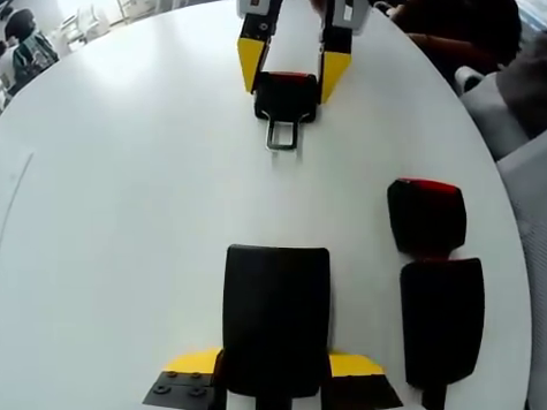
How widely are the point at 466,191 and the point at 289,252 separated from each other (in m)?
0.178

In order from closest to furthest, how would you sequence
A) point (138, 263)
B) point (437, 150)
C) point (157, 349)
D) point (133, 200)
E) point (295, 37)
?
1. point (157, 349)
2. point (138, 263)
3. point (133, 200)
4. point (437, 150)
5. point (295, 37)

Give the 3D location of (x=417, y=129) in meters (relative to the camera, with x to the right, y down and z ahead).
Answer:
(0.135, -0.075, 0.195)

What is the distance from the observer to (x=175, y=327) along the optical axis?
0.400 ft

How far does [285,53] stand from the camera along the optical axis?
24.5 cm

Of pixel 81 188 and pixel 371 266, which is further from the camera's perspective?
pixel 81 188

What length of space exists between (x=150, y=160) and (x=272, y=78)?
0.116 m

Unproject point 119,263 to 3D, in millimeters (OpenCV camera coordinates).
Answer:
(-105, 37, 139)

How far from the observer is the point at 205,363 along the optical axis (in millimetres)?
81

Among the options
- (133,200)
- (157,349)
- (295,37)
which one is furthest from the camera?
(295,37)

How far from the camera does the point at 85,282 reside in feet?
0.430

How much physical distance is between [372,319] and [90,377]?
19.6cm

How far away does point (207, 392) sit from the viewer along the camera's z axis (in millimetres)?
61

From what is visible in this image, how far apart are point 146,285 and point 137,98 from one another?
19.7cm

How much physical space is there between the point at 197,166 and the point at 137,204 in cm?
5.2

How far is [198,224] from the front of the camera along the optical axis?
0.151 m

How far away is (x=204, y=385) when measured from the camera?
64mm

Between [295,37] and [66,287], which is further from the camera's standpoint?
[295,37]

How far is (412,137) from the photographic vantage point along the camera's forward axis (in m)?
0.189

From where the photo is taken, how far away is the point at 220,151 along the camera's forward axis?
0.177 metres

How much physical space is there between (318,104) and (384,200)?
94mm

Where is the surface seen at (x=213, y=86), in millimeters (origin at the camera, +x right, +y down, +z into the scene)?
(-57, -117, 215)

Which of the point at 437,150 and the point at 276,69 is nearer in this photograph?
the point at 437,150
